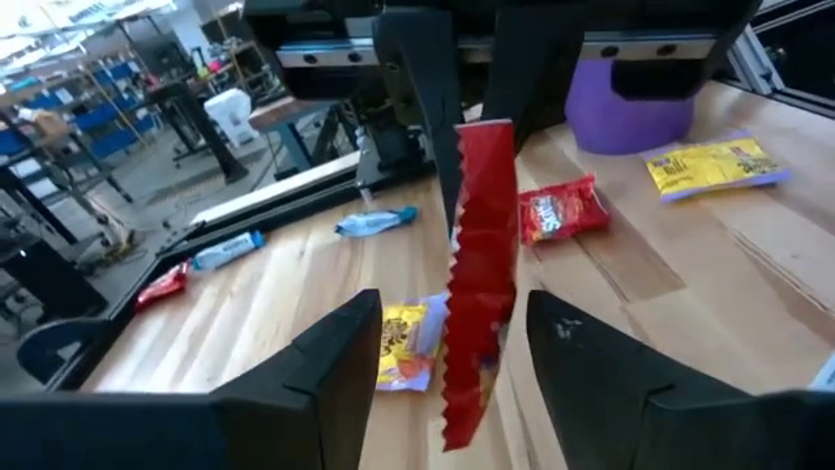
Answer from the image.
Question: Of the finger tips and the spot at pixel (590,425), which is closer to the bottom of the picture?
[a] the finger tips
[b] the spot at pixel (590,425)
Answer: [b]

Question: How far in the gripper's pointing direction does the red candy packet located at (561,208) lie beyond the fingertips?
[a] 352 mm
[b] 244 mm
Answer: [b]

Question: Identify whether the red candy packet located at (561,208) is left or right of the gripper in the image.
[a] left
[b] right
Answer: [b]

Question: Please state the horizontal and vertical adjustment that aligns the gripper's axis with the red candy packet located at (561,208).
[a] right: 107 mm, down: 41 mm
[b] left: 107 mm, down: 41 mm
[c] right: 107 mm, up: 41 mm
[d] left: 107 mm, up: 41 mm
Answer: [a]

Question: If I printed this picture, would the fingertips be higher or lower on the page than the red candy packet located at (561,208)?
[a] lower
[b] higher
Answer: [a]

